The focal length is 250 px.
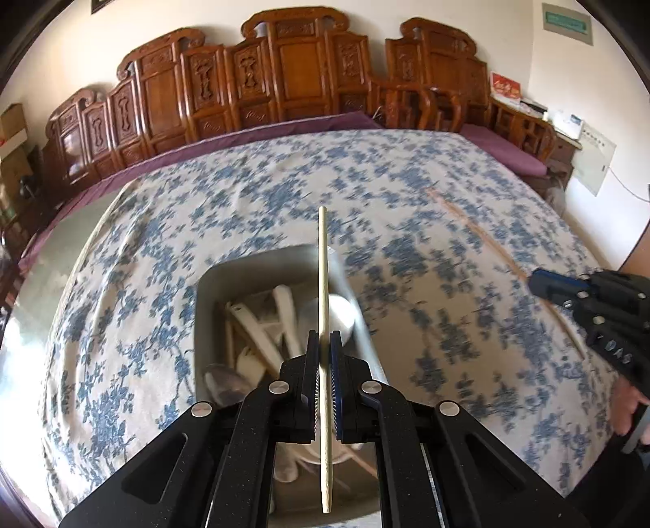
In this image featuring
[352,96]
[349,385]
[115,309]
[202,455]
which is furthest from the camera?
[352,96]

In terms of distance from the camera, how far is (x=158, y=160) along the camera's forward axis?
895mm

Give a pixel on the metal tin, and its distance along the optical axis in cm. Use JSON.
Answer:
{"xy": [207, 292], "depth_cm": 20.0}

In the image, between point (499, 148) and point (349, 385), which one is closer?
point (349, 385)

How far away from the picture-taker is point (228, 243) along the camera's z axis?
0.998ft

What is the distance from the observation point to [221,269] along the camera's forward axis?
0.683 feet

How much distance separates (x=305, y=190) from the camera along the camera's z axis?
375mm

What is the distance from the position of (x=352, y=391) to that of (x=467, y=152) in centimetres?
66.4

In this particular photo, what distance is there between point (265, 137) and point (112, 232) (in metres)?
0.73

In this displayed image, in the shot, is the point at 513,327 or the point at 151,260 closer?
the point at 513,327

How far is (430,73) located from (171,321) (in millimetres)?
1538

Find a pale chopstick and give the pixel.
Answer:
(324, 284)

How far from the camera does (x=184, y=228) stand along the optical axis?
0.33 meters

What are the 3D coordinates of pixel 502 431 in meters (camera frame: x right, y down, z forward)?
(0.155, 0.135, 0.145)

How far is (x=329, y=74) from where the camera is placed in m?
0.91

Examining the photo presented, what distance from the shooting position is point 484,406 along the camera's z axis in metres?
0.16

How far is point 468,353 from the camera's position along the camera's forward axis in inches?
7.79

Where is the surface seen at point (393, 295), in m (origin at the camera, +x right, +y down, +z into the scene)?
(0.069, 0.019, 0.245)

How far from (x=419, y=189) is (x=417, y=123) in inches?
21.62
